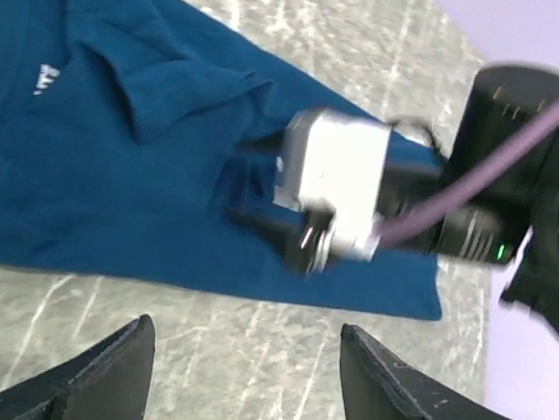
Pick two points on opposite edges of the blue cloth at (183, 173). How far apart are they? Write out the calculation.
Actual size ≈ 22.4 cm
Edges: (169, 283), (205, 15)
Size in the image = √((205 - 169)² + (283 - 15)²) = 270 px
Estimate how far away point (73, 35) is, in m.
0.334
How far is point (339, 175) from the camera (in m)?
0.233
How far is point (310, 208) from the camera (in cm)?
23.4
